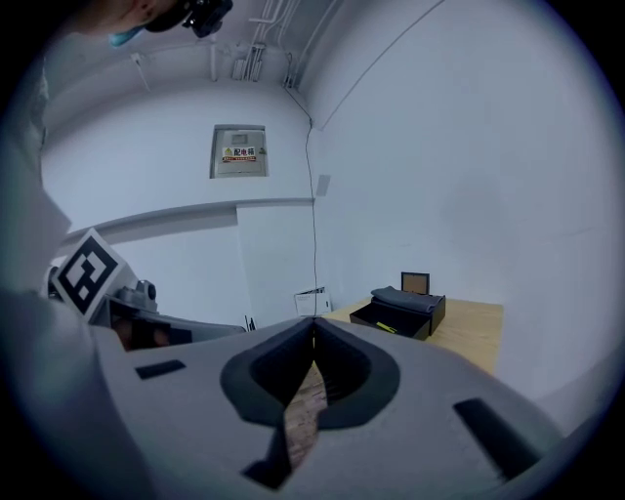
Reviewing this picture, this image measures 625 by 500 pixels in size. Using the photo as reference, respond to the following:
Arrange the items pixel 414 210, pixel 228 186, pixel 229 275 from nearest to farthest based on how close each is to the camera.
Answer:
pixel 414 210
pixel 228 186
pixel 229 275

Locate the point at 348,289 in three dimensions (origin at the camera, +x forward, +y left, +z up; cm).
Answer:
(116.1, -28.4, -35.1)

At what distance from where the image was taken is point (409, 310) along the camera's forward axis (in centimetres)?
40.0

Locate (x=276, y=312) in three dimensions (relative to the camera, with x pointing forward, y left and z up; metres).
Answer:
(1.100, 0.291, -0.522)

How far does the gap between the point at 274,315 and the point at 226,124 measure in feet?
5.569

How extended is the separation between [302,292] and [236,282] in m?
0.535

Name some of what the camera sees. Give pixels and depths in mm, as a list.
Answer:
- box (400,313): 431 mm

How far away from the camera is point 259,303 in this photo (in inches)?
41.37

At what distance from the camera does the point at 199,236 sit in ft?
3.185

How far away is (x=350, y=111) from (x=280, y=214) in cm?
93.4

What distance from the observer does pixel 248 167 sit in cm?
106.6

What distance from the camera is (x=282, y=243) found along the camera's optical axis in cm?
115.5

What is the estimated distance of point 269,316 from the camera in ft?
3.518

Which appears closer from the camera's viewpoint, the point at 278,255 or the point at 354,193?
the point at 354,193

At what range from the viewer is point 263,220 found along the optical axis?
1.099m

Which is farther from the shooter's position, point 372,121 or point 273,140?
point 273,140

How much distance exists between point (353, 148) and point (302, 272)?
3.314ft

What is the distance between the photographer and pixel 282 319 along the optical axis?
1115 mm
